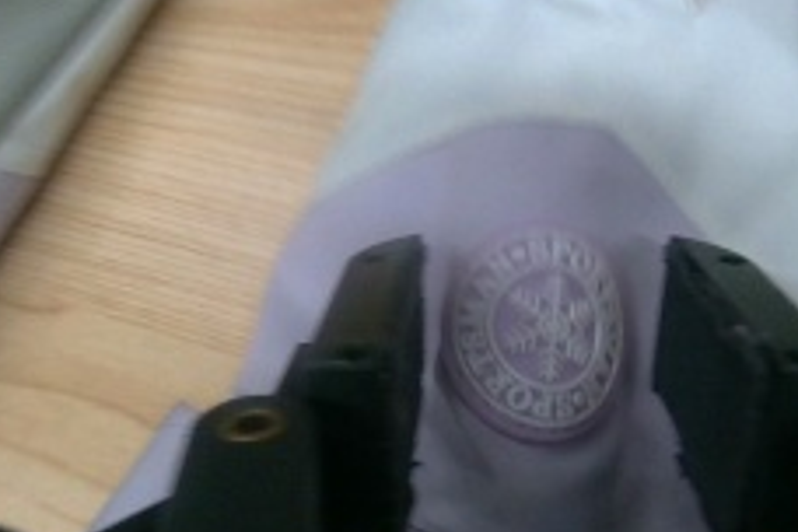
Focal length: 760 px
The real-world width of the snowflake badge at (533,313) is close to 2.3 centimeters.
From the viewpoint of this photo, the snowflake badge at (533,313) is 10.3 centimeters away.
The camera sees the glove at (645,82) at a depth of 12.0 centimeters.
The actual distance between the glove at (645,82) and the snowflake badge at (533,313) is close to 4.4 centimeters.
